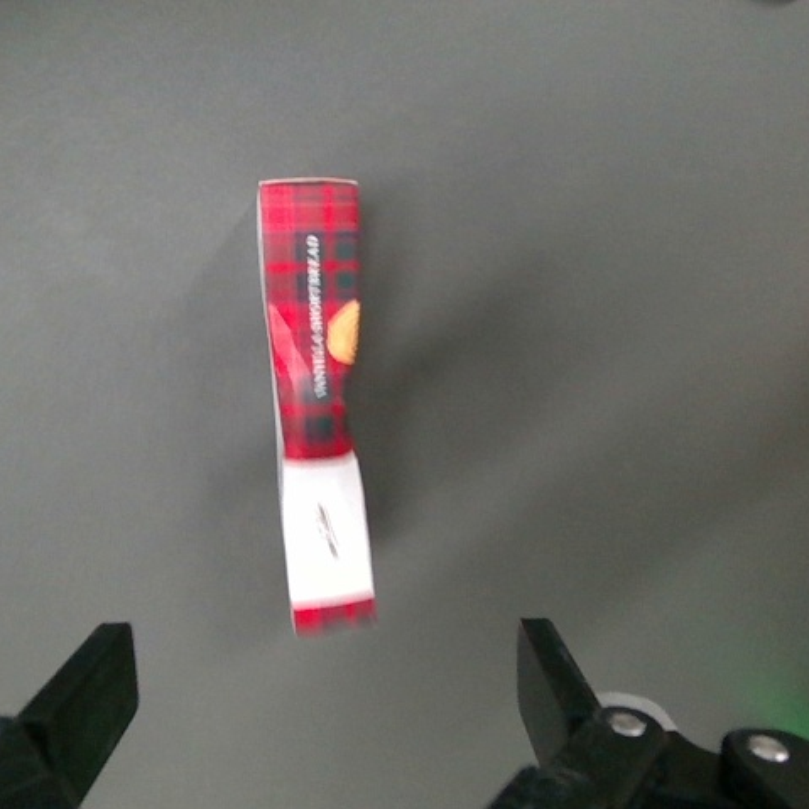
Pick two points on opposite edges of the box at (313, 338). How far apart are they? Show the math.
Actual size ~ 20.5 cm
Endpoints: (307, 180), (324, 627)
Size in pixels = sqrt((324 - 307)**2 + (627 - 180)**2) = 447 px
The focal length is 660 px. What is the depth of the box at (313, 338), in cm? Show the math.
Distance from the camera = focal length * actual size / size in pixels = 660 * 20.5 / 447 = 30.3 cm
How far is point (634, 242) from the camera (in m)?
0.41
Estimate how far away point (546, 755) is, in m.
0.12
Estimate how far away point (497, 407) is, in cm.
41.8
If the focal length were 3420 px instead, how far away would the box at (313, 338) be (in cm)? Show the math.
Distance from the camera = focal length * actual size / size in pixels = 3420 * 20.5 / 447 = 156.8 cm
